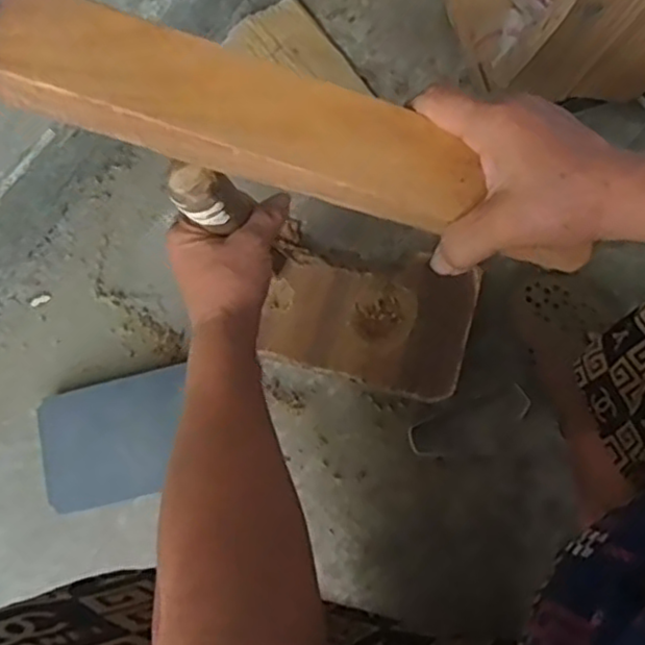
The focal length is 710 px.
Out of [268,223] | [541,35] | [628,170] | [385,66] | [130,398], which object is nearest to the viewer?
[628,170]

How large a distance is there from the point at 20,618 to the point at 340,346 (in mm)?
346

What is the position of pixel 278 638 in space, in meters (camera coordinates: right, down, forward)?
(-0.015, 0.113, 0.274)

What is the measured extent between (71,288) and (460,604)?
436mm

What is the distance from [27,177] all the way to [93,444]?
0.225 m

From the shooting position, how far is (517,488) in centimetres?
62.7

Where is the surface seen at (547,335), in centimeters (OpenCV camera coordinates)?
(19.2, 0.9, 60.6)

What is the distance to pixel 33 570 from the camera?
641mm

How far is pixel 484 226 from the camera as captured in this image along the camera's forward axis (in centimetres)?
33.5

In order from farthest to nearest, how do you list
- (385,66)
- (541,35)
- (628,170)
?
(385,66), (541,35), (628,170)

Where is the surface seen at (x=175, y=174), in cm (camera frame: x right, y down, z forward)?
(-8.3, -8.5, 40.2)

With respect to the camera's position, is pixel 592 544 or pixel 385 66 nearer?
pixel 592 544

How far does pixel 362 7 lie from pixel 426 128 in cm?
39.3

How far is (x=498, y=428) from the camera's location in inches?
24.97

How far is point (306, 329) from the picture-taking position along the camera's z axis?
0.625 meters

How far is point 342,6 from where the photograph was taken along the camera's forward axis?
2.248 ft

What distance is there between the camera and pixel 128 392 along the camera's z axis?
0.612 meters

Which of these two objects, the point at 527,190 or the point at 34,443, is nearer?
the point at 527,190

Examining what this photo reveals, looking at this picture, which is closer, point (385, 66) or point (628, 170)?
point (628, 170)

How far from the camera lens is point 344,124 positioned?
0.351m

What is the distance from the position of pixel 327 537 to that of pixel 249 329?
266 millimetres

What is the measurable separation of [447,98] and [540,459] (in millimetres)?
387

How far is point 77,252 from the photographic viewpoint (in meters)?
0.667
